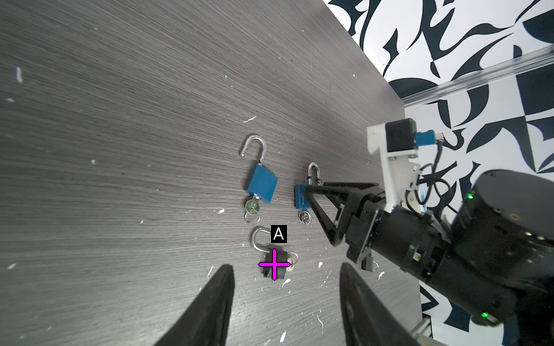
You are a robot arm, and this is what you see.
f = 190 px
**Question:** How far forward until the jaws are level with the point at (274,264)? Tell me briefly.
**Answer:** Close to 103 mm.

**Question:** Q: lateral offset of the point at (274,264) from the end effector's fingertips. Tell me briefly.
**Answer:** My estimate is 10 mm left.

